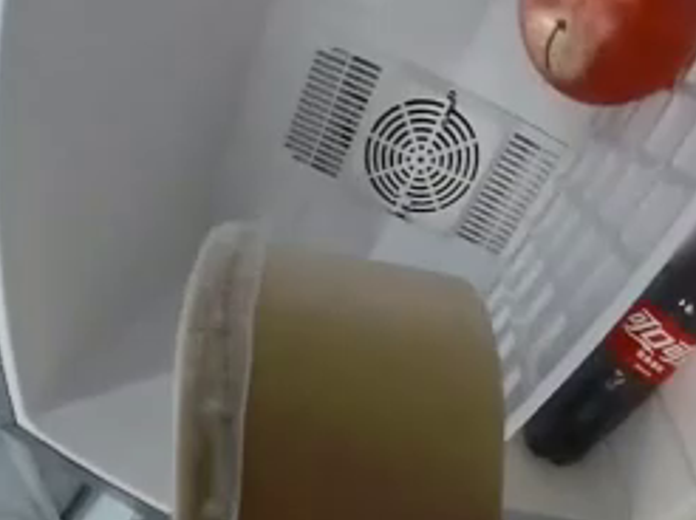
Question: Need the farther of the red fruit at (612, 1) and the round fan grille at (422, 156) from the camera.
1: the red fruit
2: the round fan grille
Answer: 2: the round fan grille

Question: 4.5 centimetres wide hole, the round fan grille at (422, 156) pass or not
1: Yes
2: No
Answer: 2: No

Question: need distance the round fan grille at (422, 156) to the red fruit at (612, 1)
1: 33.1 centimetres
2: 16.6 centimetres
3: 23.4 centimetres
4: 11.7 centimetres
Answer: 2: 16.6 centimetres

